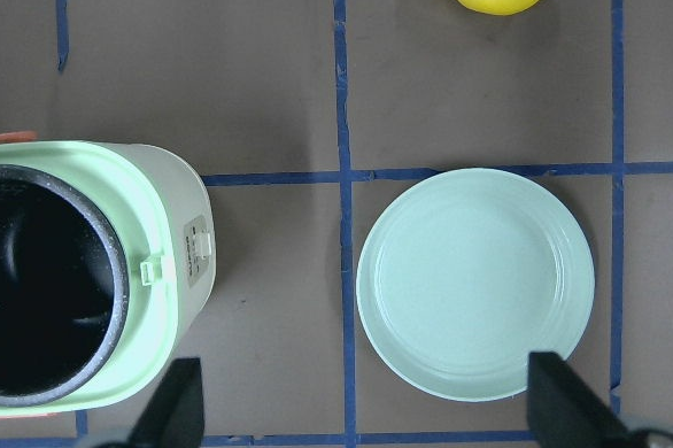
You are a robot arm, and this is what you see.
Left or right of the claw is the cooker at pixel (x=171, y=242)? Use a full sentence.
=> In this image, the cooker at pixel (x=171, y=242) sits on the gripper's left.
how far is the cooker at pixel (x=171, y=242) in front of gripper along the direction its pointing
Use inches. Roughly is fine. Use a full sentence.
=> For the fingertips to be even with the cooker at pixel (x=171, y=242), the arm must advance 6 in.
